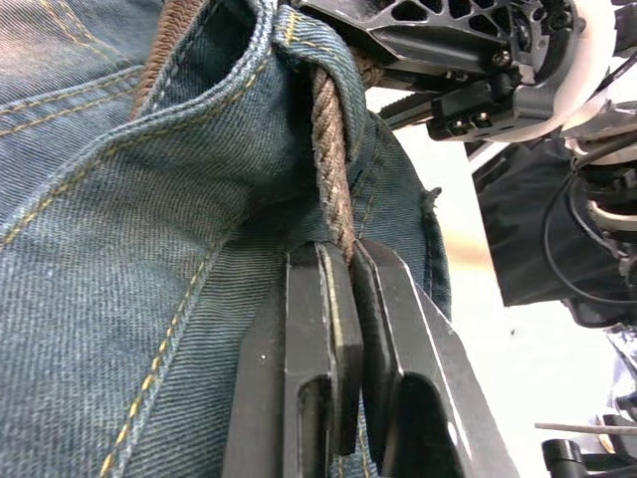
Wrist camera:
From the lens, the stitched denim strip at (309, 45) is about 8.3 centimeters away.
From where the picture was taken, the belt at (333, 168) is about 8.4 centimeters away.
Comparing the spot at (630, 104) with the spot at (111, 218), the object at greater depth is the spot at (630, 104).
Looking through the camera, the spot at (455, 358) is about 6.1 centimeters away.
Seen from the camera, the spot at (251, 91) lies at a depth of 8.2 centimeters.
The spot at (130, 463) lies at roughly 6.4 centimeters from the camera.
